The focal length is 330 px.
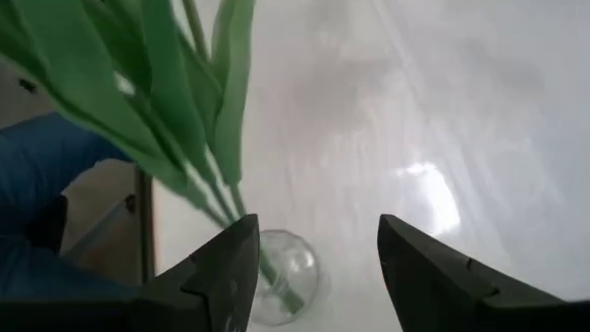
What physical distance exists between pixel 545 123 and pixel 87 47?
0.35m

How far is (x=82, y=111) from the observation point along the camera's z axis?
91 millimetres

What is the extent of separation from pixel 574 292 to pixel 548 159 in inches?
4.36

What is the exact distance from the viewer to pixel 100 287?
0.72 m

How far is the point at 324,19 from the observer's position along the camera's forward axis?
397 millimetres

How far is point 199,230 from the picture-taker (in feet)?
1.12

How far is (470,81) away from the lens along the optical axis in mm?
330

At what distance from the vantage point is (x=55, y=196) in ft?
2.39

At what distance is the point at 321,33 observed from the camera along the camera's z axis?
1.281 ft

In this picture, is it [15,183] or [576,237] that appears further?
[15,183]

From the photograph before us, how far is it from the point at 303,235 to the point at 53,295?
0.60 meters

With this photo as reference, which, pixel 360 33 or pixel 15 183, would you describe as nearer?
pixel 360 33

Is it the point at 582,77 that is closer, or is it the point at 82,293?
the point at 582,77

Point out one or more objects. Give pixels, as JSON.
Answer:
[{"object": "clear glass vase", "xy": [289, 276]}]

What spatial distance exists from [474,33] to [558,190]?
0.18 meters

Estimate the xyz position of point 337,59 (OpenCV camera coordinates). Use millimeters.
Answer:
(48, -120, 374)

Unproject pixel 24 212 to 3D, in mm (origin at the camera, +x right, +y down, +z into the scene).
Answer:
(-552, 95, 653)

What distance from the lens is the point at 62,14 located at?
0.256 feet
